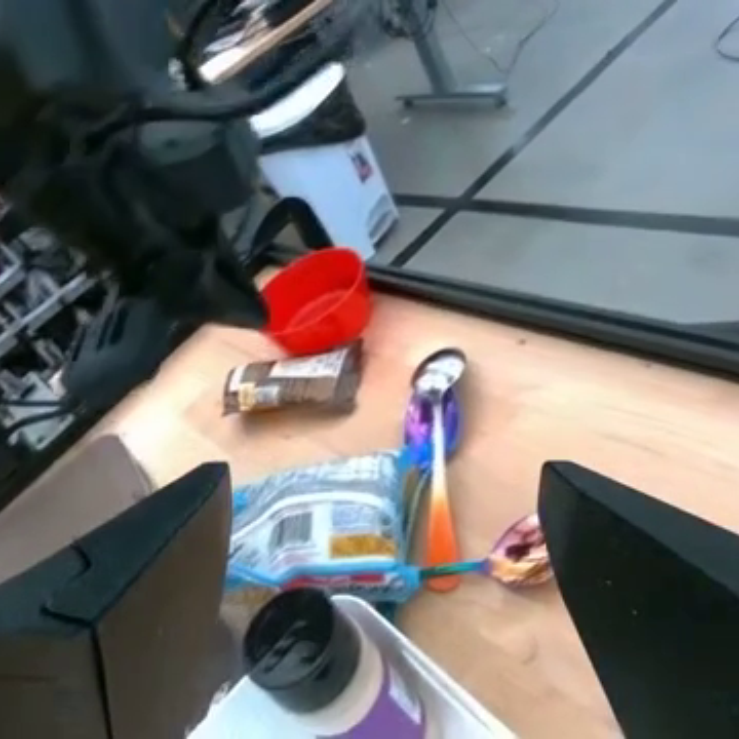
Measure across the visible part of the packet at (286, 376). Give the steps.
Actual size: about 12.2 cm
Opposite edges: (227, 378), (361, 374)
Size in the image = sqrt((361 - 227)^2 + (378 - 374)^2) = 134 px
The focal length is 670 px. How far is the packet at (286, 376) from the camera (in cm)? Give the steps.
Depth = focal length * actual size / size in the image = 670 * 12.2 / 134 = 61.0 cm
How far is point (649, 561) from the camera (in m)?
0.076
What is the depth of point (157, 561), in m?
0.071
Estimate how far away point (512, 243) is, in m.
2.114
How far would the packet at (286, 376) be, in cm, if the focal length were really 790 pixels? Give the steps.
Depth = focal length * actual size / size in the image = 790 * 12.2 / 134 = 71.9 cm
